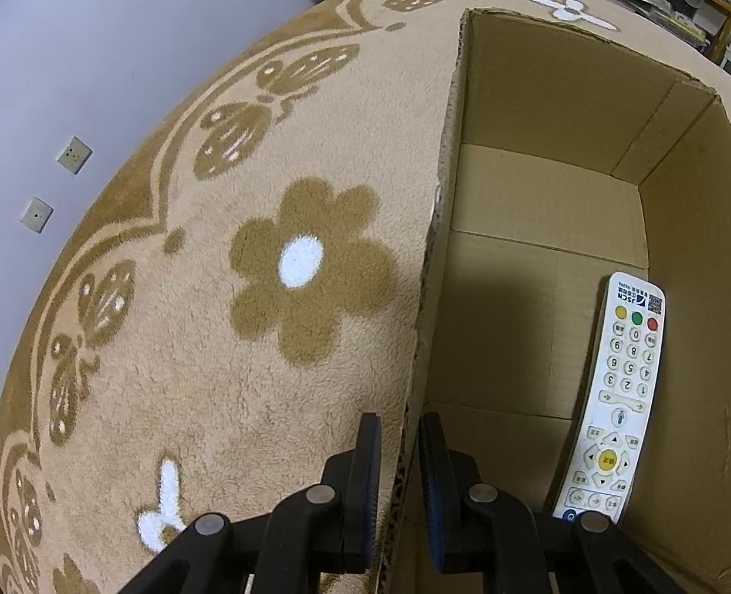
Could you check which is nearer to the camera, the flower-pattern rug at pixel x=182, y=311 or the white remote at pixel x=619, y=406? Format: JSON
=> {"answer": "white remote"}
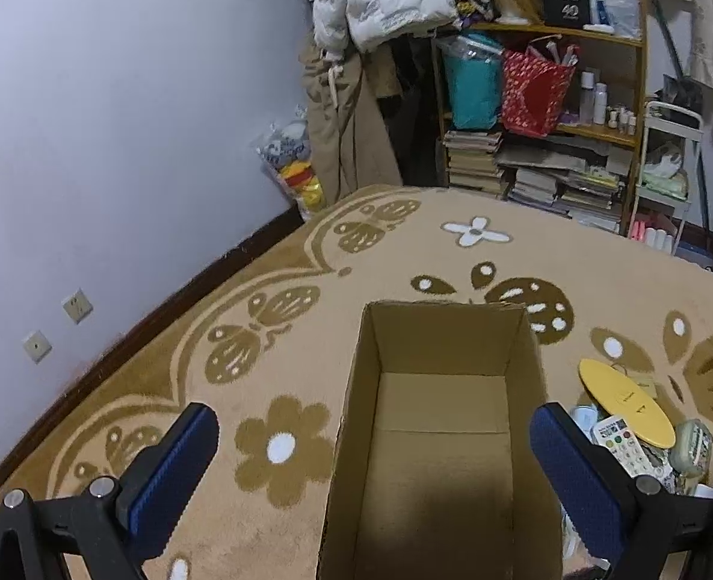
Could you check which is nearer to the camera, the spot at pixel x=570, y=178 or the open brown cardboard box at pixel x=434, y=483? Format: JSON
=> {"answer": "open brown cardboard box at pixel x=434, y=483"}
